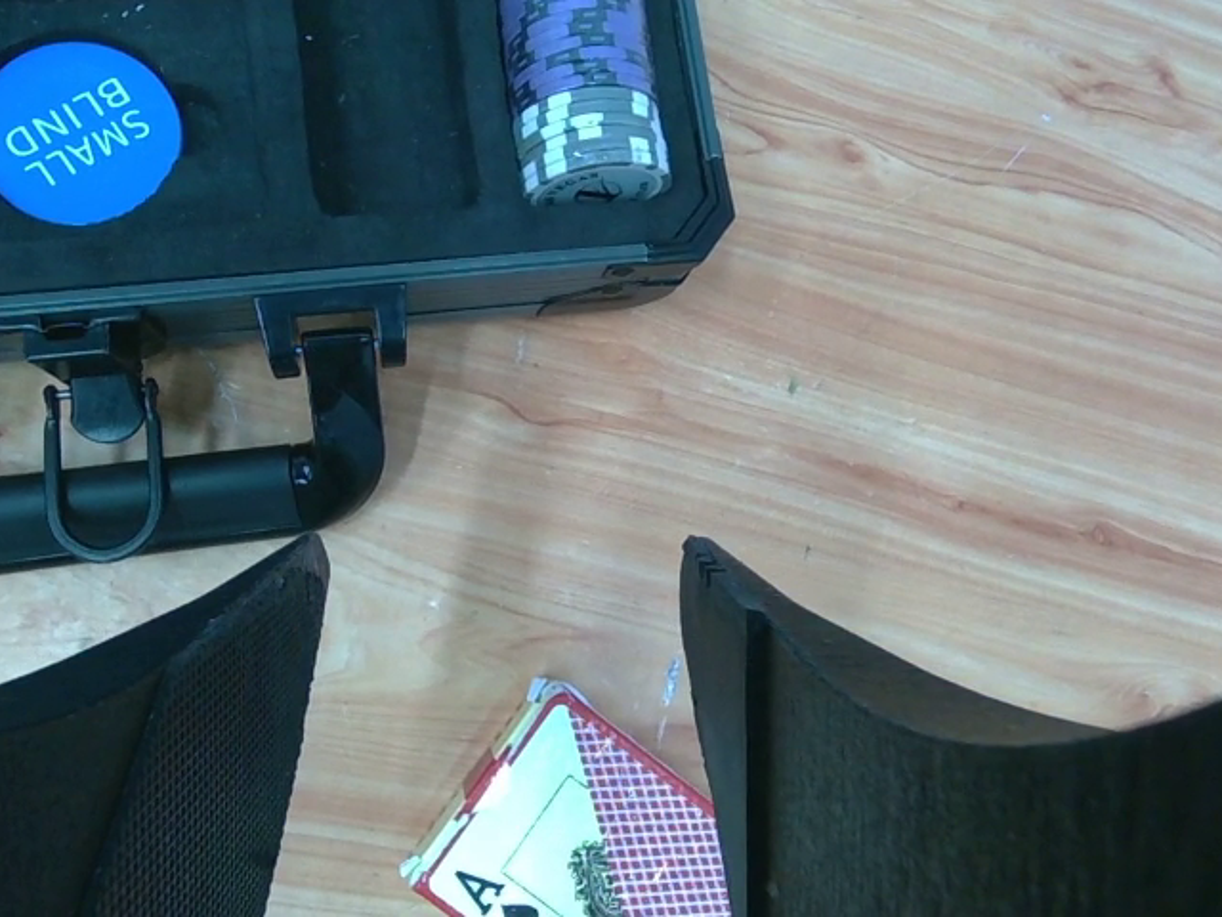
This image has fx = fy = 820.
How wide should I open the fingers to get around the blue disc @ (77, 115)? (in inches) 1.9 inches.
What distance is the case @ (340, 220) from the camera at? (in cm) 20.1 centimetres.
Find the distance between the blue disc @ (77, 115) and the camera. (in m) 0.209 metres.
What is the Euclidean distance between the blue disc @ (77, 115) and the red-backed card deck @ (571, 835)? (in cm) 23.0 centimetres.
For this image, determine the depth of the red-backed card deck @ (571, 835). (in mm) 222 millimetres.
